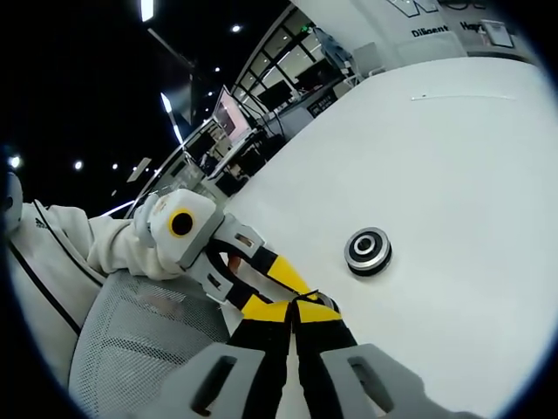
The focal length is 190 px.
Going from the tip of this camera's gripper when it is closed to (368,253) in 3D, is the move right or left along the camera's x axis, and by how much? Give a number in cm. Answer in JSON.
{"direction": "right", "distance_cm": 6.2}

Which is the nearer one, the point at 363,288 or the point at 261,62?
the point at 363,288

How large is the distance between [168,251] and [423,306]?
0.733 feet

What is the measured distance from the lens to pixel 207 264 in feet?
0.571

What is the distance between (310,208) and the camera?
0.905 ft

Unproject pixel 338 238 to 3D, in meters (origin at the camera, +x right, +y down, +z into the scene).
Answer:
(0.057, 0.027, 0.200)

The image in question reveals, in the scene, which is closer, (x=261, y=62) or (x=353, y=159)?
(x=353, y=159)

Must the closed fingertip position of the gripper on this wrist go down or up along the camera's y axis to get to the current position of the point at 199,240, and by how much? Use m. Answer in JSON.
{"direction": "up", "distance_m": 0.035}

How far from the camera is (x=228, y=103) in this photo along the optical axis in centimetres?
65.8

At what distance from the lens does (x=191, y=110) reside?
70.0cm

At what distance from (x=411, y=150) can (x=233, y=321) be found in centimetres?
33.8

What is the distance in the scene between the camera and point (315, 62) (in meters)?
2.663

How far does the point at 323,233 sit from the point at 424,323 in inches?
6.08

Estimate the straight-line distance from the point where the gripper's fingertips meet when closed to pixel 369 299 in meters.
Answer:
0.063

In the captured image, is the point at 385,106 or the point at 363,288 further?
the point at 385,106

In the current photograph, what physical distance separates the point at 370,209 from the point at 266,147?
8.951ft

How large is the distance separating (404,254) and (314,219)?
13.7 centimetres

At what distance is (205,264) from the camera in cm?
17.5

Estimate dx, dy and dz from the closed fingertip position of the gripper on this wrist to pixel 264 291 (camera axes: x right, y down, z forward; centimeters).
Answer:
(-3.3, 3.4, 9.0)

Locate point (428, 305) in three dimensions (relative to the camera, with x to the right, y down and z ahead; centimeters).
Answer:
(10.0, 6.5, 9.1)

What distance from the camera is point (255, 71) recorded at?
3.811 meters

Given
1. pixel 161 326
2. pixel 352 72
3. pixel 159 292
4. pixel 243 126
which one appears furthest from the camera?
pixel 352 72

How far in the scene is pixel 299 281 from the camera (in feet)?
0.480

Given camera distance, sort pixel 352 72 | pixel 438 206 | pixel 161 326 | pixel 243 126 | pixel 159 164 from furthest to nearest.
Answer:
1. pixel 159 164
2. pixel 352 72
3. pixel 243 126
4. pixel 161 326
5. pixel 438 206

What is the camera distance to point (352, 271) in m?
0.149

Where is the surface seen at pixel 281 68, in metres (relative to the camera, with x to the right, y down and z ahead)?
(-0.157, -3.422, 3.345)

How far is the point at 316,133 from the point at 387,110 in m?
0.246
